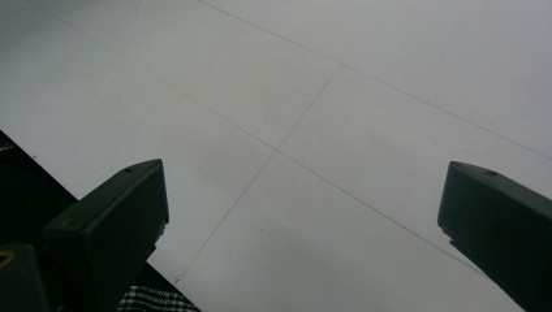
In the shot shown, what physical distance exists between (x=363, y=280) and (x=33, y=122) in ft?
0.93

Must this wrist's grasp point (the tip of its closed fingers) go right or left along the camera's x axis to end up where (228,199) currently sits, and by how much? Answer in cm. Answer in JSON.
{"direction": "left", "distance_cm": 4.1}

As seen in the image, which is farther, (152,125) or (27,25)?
(27,25)

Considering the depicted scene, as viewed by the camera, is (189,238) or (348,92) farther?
(348,92)

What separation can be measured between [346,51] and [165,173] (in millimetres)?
175

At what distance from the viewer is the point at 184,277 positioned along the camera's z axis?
0.17m

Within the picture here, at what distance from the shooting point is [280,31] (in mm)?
252

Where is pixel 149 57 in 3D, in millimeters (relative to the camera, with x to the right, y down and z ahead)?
(-113, -89, 253)

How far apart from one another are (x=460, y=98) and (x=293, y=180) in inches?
5.50

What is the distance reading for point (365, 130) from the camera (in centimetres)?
20.5

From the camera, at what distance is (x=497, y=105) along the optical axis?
0.20 meters

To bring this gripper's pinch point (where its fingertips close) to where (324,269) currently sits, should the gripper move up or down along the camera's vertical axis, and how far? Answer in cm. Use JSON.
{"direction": "down", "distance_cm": 6.0}

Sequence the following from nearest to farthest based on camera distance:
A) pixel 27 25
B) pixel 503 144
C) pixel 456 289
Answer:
1. pixel 456 289
2. pixel 503 144
3. pixel 27 25

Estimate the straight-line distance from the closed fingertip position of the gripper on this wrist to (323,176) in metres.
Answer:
0.09

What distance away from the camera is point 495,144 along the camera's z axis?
0.19m

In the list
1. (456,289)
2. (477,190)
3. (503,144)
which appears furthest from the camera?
(503,144)

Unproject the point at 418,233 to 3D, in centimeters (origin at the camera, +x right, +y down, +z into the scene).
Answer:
(8.9, 4.7, 17.4)

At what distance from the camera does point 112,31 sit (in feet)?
0.89

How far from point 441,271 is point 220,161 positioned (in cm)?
15.6

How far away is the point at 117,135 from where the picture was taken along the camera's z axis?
0.727 feet

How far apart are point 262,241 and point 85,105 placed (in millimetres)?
189

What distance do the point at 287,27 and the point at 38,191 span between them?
240 millimetres

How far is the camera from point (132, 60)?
25.3 centimetres

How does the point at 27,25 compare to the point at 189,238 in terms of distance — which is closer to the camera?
the point at 189,238

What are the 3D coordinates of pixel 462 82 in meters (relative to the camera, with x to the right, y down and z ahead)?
(0.144, -0.057, 0.215)

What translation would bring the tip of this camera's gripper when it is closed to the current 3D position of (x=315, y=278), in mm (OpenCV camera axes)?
(15, 65, 56)

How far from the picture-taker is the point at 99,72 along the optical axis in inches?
9.87
